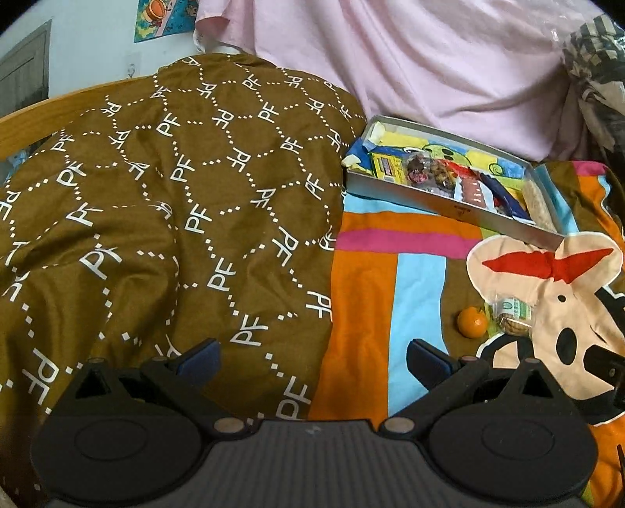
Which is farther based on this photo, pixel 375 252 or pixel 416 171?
pixel 416 171

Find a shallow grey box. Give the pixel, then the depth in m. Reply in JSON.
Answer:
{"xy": [449, 205], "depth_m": 0.360}

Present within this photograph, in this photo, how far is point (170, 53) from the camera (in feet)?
1.703

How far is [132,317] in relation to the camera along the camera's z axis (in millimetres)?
162

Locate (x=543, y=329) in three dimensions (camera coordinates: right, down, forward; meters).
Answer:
(0.286, 0.072, 0.272)

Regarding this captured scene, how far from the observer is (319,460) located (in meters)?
0.049

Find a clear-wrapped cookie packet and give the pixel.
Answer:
(513,315)

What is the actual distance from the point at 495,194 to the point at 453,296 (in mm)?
202

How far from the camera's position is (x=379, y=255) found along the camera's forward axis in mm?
334

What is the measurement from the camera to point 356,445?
5.4 cm

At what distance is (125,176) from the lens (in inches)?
9.03

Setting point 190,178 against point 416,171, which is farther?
point 416,171

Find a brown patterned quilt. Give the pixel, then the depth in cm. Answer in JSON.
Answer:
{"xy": [156, 195], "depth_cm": 25.7}

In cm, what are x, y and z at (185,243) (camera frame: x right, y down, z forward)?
(-13.3, -2.9, 27.6)

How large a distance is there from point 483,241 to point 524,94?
450mm

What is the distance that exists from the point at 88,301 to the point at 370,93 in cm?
58.2

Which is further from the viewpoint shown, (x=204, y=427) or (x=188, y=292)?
(x=188, y=292)

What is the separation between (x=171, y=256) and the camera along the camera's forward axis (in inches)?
8.22

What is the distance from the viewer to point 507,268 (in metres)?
0.327

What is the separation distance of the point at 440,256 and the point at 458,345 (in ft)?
0.367
